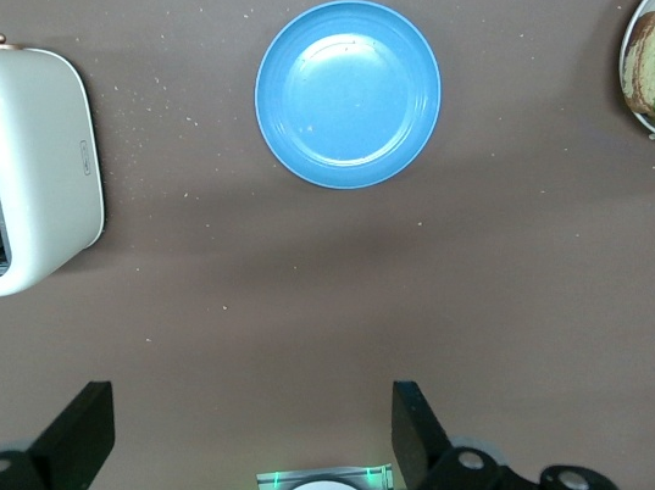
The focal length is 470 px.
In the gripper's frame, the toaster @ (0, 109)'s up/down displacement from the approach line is 0.128 meters up.
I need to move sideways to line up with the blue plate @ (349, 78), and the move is 0.081 meters to the right.
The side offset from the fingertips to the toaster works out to 0.225 meters to the left.
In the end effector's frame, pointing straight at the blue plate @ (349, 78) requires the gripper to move up.
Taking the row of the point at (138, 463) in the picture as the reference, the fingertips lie above it.
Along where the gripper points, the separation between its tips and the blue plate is 0.370 meters.
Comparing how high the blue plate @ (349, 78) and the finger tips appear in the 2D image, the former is higher.
